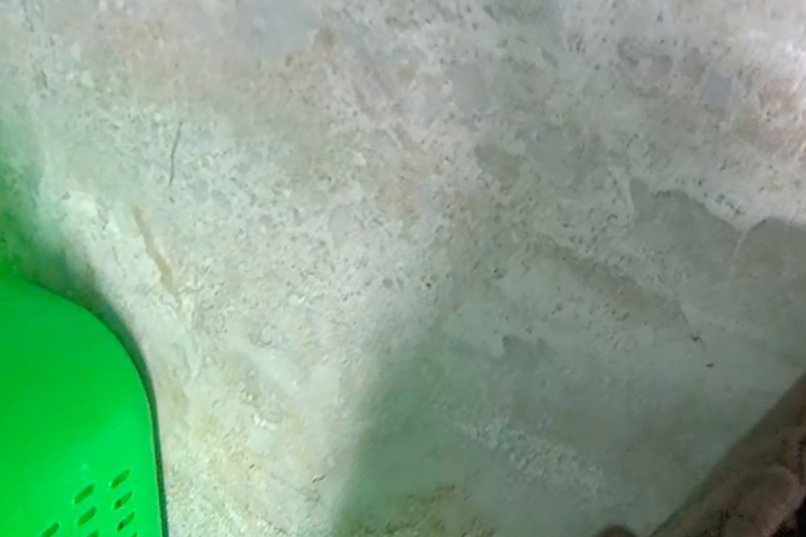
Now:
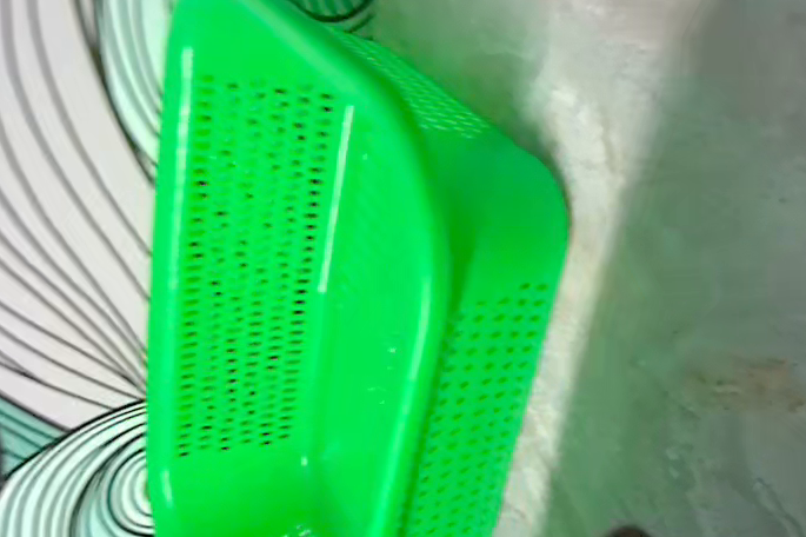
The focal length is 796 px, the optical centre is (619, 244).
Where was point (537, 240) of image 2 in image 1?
[92, 414]
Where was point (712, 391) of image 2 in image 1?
out of view
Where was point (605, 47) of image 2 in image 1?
[111, 127]
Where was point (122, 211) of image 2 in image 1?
out of view
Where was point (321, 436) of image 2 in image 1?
out of view
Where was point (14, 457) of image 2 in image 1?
out of view
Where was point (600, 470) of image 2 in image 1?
out of view
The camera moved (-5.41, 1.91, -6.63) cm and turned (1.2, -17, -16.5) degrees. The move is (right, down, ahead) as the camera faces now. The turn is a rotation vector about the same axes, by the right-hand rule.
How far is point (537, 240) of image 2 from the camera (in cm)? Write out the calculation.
Match in image 1: (92, 414)
Lens distortion: small, but non-square pixels can throw off triangulation
Estimated depth ≈ 32.6 cm
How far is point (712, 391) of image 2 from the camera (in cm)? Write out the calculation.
Match in image 1: out of view, so can't triangulate
Estimated depth ≈ 30.2 cm
